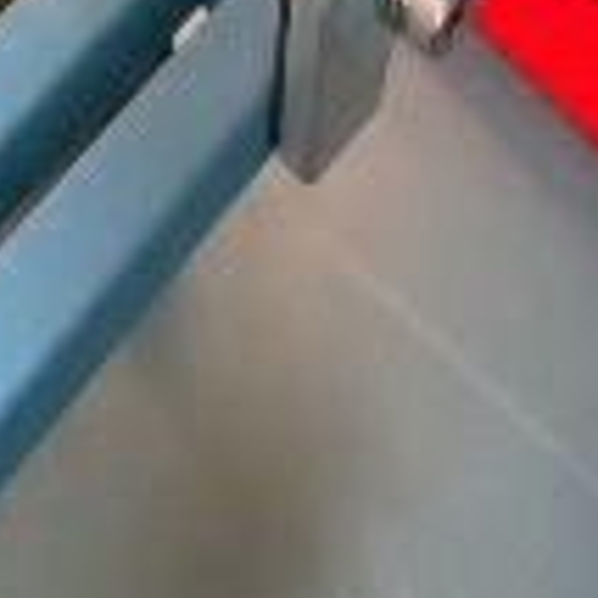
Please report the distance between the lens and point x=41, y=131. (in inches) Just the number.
5.0
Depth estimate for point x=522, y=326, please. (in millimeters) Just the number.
323
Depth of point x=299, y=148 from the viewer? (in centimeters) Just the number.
12.8
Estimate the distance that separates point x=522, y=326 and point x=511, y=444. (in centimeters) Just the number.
3.5
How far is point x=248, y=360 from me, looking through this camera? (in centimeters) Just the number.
31.1
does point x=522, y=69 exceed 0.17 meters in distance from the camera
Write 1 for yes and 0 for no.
1
